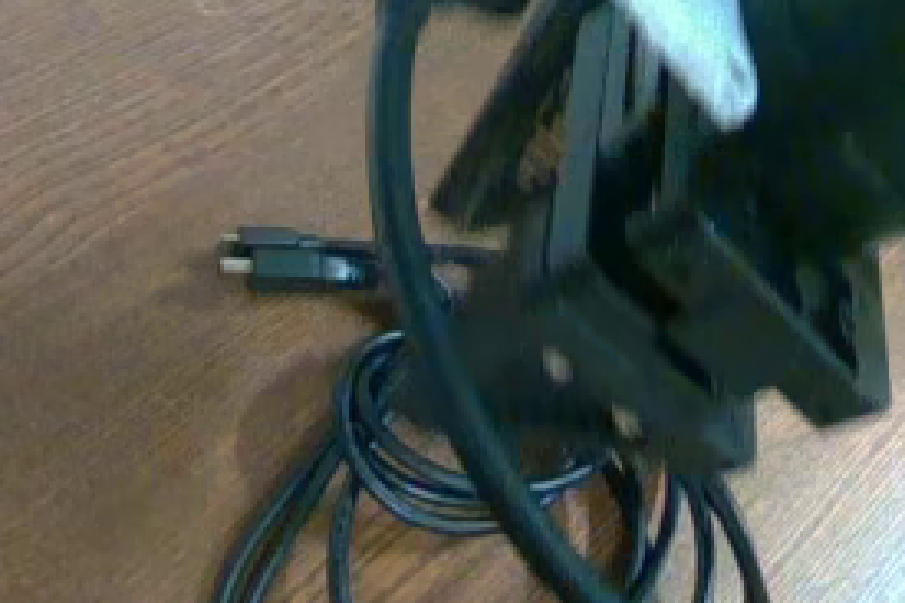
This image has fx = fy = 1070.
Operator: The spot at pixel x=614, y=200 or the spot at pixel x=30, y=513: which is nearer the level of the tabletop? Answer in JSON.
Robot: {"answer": "spot at pixel x=30, y=513"}
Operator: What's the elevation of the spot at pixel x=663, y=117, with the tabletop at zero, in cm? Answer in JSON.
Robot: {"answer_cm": 18.0}
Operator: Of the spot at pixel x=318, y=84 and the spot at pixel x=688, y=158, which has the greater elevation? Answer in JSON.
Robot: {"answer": "spot at pixel x=688, y=158"}
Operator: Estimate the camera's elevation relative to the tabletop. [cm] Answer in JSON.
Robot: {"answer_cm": 31.4}
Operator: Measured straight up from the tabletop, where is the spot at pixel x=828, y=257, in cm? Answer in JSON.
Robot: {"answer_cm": 16.8}
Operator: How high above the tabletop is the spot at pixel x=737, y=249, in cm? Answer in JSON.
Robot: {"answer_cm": 18.2}
